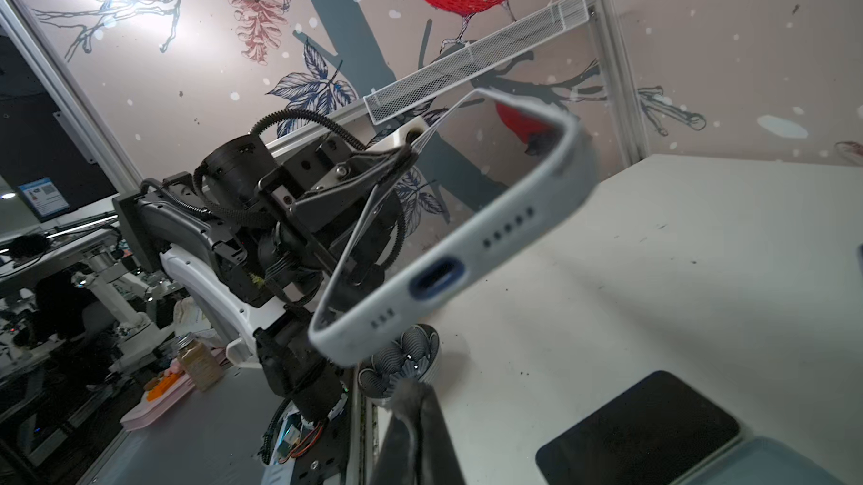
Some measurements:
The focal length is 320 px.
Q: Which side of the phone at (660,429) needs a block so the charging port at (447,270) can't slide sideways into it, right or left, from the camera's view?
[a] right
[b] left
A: [b]
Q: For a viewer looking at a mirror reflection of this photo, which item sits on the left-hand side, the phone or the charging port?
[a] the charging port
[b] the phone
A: [b]
